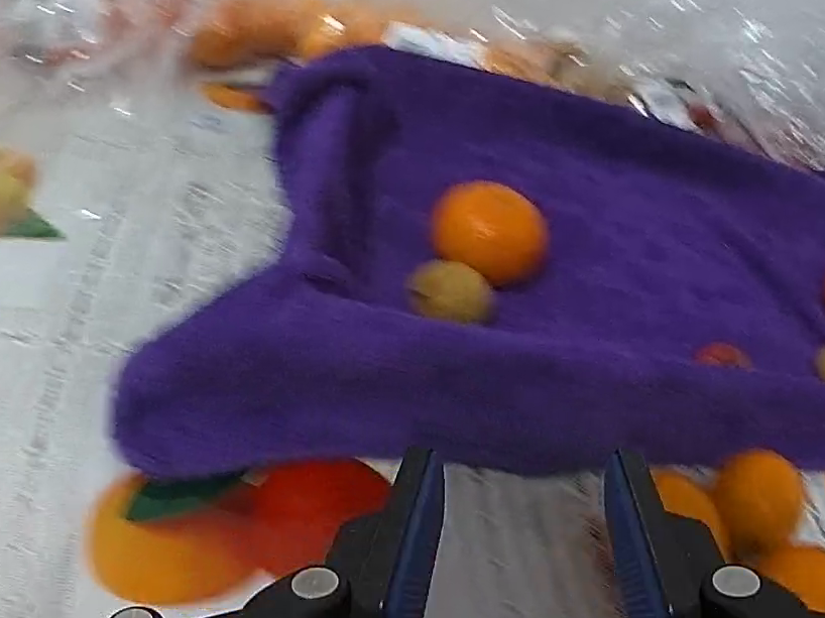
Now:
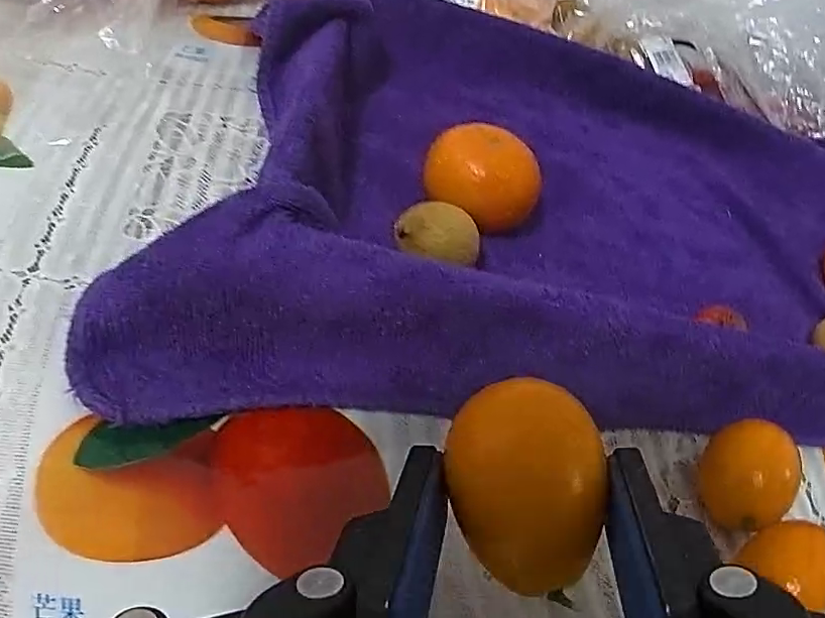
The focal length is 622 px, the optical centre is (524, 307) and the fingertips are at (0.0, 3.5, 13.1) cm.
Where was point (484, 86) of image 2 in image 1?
[490, 142]
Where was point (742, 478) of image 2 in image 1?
[748, 505]
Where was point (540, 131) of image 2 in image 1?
[545, 184]
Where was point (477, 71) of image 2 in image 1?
[482, 128]
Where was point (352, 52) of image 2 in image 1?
[361, 119]
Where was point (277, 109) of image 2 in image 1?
[294, 179]
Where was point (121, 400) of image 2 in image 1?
[162, 458]
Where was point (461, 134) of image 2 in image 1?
[467, 193]
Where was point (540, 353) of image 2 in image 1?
[550, 401]
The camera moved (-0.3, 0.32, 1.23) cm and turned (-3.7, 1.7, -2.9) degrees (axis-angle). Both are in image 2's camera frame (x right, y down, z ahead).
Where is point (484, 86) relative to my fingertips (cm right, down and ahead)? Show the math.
Same point in image 1: (490, 142)
Lens distortion: too large to triangulate
Estimated depth ≈ 29.9 cm
Right of the camera ≈ -2.0 cm
Down from the camera ≈ -11.2 cm
Offset = (right, down, depth) - fingertips = (-2.0, -11.2, 29.9) - (0.0, 3.5, 13.1) = (-2.0, -14.7, 16.8) cm
If I closed now, would that point be between the fingertips? no
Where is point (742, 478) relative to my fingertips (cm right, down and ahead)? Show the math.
Same point in image 1: (748, 505)
Lens distortion: too large to triangulate
Estimated depth ≈ 15.7 cm
Right of the camera ≈ 5.9 cm
Down from the camera ≈ 4.6 cm
Offset = (right, down, depth) - fingertips = (5.9, 4.6, 15.7) - (0.0, 3.5, 13.1) = (5.9, 1.1, 2.6) cm
If I closed now, would that point be between the fingertips? no
